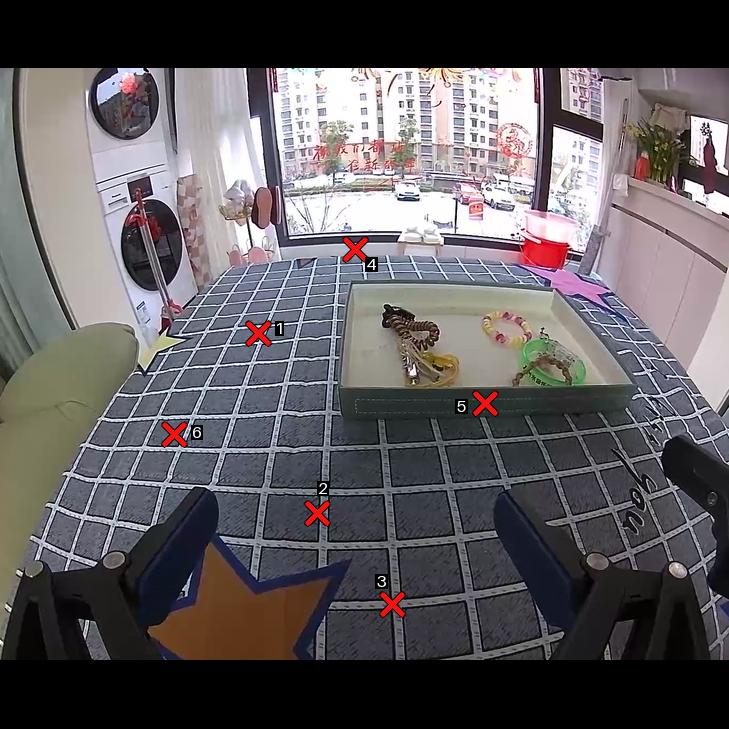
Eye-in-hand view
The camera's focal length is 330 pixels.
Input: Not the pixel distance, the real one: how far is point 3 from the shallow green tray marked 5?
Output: roughly 22.0 centimetres
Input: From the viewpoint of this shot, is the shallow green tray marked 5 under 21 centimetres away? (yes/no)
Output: no
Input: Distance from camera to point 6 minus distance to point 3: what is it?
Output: roughly 14.2 centimetres
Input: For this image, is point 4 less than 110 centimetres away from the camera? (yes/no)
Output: no
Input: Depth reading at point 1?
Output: roughly 49.7 centimetres
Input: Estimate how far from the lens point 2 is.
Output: roughly 25.3 centimetres
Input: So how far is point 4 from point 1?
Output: roughly 168.4 centimetres
